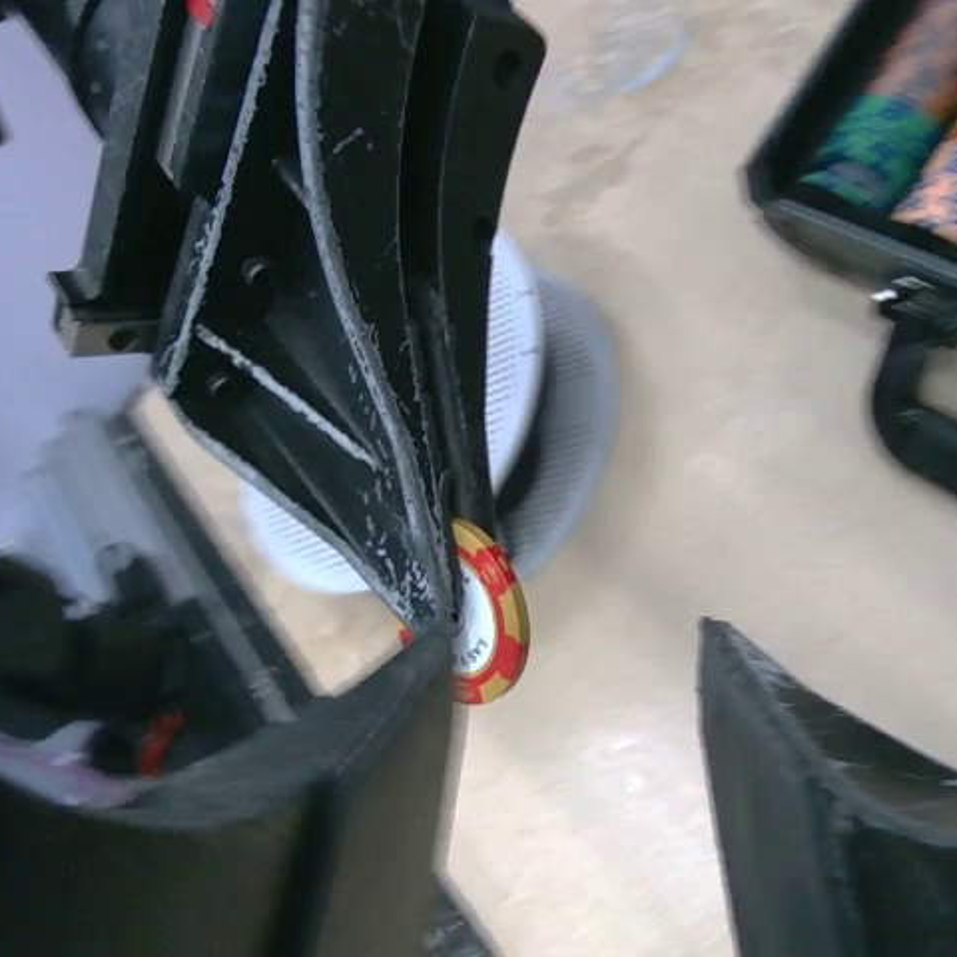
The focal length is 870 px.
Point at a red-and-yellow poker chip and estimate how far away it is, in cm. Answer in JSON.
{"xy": [493, 642], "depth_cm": 17.3}
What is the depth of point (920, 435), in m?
0.321
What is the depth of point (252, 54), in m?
0.144
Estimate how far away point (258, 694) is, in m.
0.506
